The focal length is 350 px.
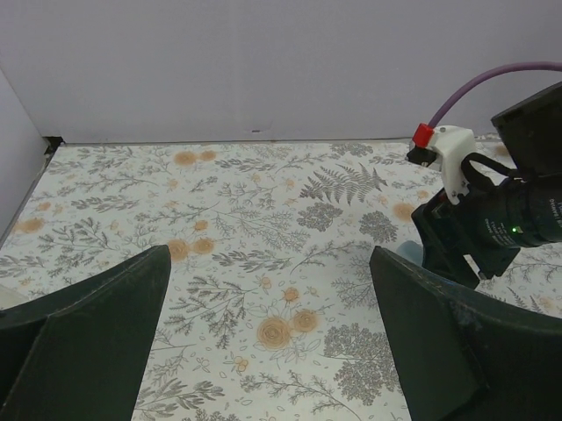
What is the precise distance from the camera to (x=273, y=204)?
549 mm

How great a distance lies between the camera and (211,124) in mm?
659

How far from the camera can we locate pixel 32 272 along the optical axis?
45.5cm

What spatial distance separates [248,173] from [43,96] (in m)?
0.385

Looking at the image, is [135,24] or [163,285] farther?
[135,24]

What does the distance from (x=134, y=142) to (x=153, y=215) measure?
218 millimetres

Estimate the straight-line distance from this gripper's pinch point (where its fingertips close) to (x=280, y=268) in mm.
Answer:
326

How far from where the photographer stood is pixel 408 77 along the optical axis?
2.005 ft

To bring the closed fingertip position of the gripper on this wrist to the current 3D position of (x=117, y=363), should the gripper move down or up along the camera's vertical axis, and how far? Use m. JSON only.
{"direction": "down", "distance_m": 0.026}

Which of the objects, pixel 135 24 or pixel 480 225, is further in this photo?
pixel 135 24

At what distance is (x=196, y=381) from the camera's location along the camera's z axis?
371 mm

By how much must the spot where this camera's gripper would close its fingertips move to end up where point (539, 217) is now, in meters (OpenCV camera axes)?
(0.213, -0.015, 0.121)

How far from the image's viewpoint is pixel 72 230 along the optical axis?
50.4 cm

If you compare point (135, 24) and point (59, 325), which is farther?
point (135, 24)

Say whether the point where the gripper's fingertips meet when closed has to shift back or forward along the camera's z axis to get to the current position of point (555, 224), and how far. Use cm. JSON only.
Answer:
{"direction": "forward", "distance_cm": 11.4}

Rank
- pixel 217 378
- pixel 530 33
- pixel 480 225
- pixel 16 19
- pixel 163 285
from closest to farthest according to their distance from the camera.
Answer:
pixel 163 285, pixel 480 225, pixel 217 378, pixel 16 19, pixel 530 33

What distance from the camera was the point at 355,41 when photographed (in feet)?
1.834

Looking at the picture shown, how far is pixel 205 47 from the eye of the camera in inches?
21.75

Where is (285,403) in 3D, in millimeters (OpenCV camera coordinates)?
(12, 200, 359)

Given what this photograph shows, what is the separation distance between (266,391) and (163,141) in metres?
0.501

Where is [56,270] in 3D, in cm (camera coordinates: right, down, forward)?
(-29.2, 7.6, 45.8)

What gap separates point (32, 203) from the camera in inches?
21.17

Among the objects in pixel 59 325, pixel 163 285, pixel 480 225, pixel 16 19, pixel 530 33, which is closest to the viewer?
pixel 59 325

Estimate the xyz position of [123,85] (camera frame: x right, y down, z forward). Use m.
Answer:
(-0.260, -0.221, 0.589)

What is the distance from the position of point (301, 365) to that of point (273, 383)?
3.7 centimetres

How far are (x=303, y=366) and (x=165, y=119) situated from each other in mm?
494

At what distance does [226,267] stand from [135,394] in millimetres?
354
